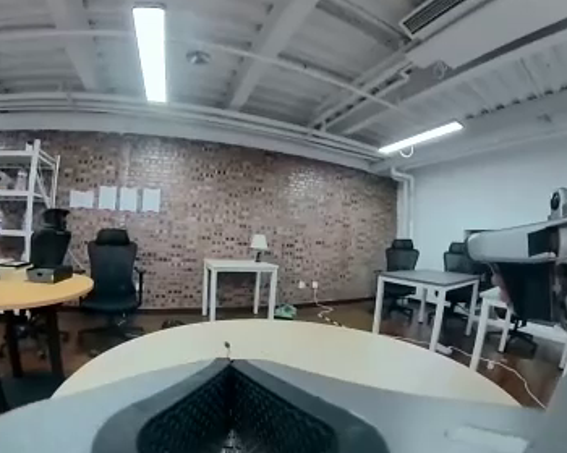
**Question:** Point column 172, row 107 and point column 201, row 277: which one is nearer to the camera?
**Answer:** point column 172, row 107

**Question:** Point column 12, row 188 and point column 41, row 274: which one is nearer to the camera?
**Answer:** point column 41, row 274

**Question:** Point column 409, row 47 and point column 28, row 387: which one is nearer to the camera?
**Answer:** point column 28, row 387

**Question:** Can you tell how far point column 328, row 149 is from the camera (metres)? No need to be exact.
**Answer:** 3.9 meters

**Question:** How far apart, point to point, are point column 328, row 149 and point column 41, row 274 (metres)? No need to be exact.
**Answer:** 3.9 meters

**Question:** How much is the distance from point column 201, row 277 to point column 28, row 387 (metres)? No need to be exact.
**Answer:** 2.3 meters

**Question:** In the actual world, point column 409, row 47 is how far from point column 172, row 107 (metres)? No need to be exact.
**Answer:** 2.5 meters

